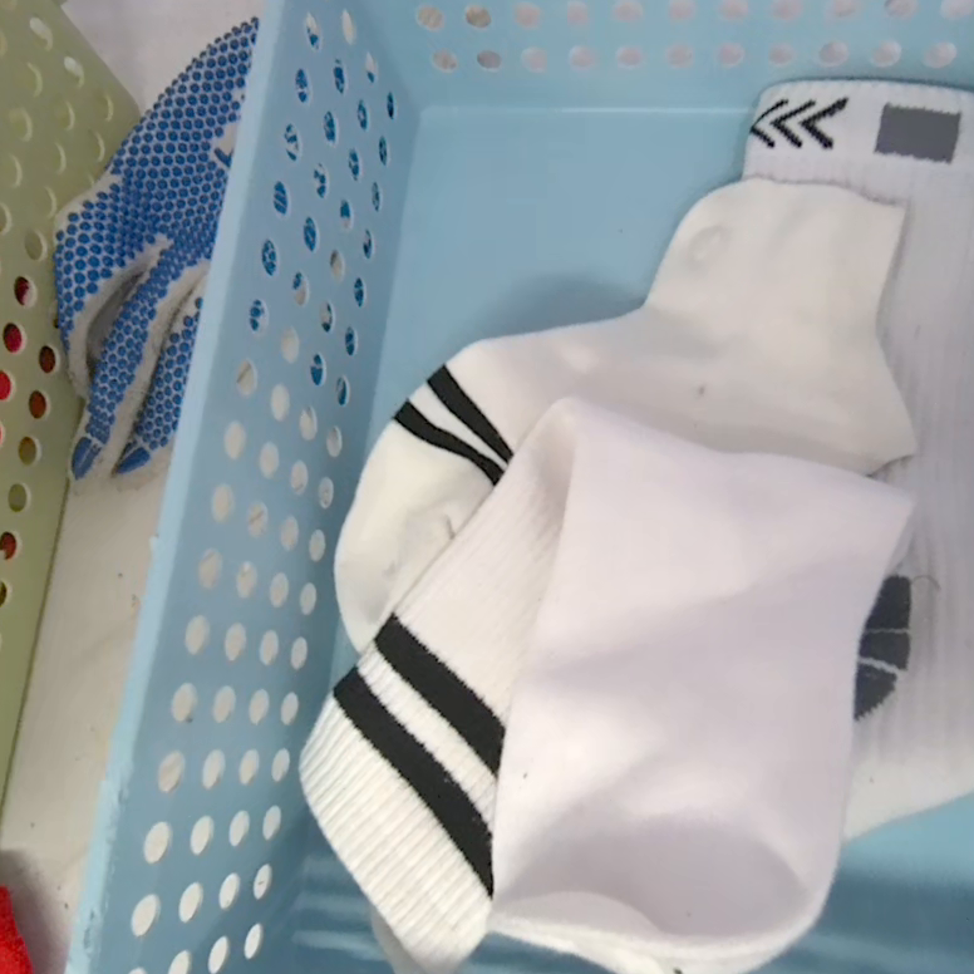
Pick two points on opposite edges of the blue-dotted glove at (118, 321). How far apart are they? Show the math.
True span ≈ 13.2 cm
Opposite edges: (88, 475), (166, 89)
Span in pixels = √((166 - 88)² + (475 - 89)²) = 394 px
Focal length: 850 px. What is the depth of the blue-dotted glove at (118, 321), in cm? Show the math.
Depth = focal length × true span / span in pixels = 850 × 13.2 / 394 = 28.5 cm
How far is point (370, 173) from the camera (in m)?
0.26
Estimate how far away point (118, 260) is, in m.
0.28
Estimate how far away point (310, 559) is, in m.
0.24
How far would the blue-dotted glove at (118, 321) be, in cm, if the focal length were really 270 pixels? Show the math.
Depth = focal length × true span / span in pixels = 270 × 13.2 / 394 = 9.0 cm
